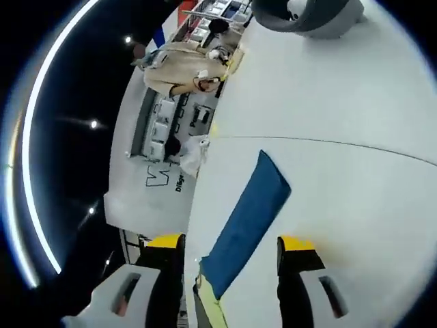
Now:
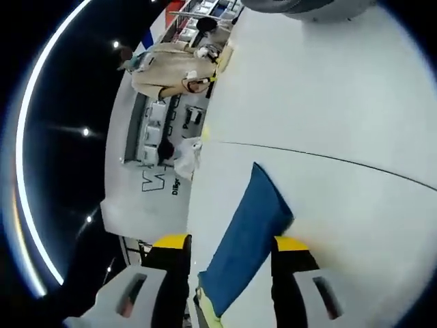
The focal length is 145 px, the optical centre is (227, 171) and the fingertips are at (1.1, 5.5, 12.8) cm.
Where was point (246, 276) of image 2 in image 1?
[246, 254]
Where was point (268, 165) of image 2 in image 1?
[273, 152]
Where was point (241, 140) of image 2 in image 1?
[249, 134]
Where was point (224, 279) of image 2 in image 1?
[226, 259]
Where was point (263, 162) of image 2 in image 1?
[269, 150]
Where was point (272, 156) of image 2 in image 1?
[276, 144]
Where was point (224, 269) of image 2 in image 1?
[227, 248]
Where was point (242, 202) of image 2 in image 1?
[247, 186]
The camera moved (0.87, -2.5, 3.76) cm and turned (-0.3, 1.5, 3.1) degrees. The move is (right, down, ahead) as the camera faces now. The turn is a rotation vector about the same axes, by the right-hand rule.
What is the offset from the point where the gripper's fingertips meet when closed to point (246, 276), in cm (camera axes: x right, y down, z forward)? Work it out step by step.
Same point in image 1: (246, 254)
Lens distortion: too large to triangulate
Depth by eye ≈ 14.7 cm
Right of the camera ≈ 2.5 cm
Down from the camera ≈ 13.3 cm
Offset = (right, down, depth) − fingertips = (2.5, 13.3, 14.7) − (1.1, 5.5, 12.8) = (1.4, 7.8, 1.9) cm
Between the fingers? no
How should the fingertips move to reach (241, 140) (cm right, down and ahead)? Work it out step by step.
Same point in image 1: (249, 134)
Lens distortion: small
Without the rotation = (249, 134) rotated by (0.3, -1.5, -3.1) degrees = (243, 132)
Disparity in y = 132 − 140 = -8 px, too small to triangulate
Depth by eye ≈ 24.6 cm
Right of the camera ≈ 2.5 cm
Down from the camera ≈ -5.4 cm
Offset = (right, down, depth) − fingertips = (2.5, -5.4, 24.6) − (1.1, 5.5, 12.8) = (1.4, -10.9, 11.8) cm
Between the fingers? no
